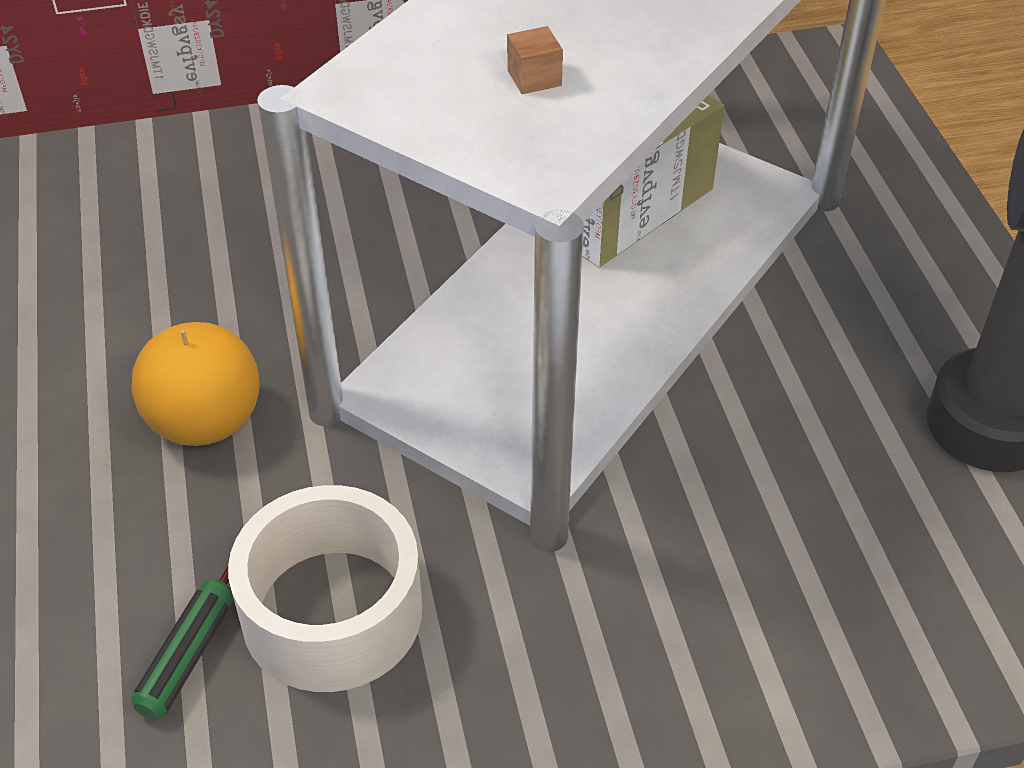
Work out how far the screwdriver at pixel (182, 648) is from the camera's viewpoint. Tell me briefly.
Around 70.6 centimeters.
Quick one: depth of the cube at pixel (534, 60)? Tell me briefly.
Somewhere near 65.5 centimeters.
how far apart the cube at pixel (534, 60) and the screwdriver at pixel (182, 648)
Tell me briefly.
Around 33.7 centimeters, point to point.
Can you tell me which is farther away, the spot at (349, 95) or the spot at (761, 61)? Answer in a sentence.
The spot at (761, 61) is more distant.
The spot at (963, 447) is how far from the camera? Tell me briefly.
79.8 centimeters.
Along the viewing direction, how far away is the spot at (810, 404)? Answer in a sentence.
It's 84.0 centimeters away.
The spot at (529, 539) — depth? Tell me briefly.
77.4 centimeters, roughly.
